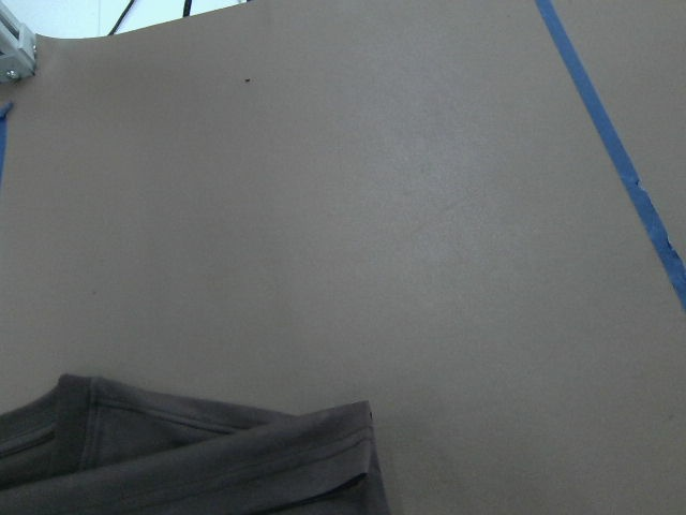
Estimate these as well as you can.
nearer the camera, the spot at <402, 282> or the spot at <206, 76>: the spot at <402, 282>
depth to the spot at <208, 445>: 0.257 m
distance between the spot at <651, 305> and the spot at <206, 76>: 0.321 m
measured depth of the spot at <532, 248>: 0.280 m
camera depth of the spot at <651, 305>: 0.260 m
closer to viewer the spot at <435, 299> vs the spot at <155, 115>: the spot at <435, 299>
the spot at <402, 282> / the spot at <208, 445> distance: 0.135 m
